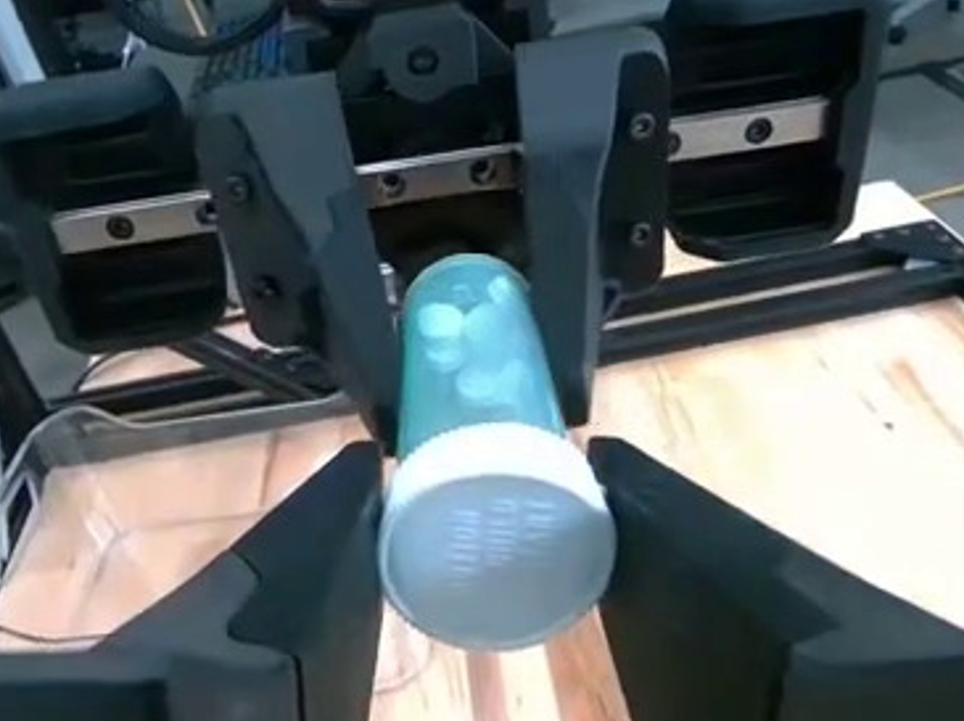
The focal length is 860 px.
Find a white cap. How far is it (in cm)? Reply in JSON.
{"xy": [497, 521], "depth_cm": 9.1}
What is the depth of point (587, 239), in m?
0.143
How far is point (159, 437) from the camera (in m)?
0.671
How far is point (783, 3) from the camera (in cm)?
17.6
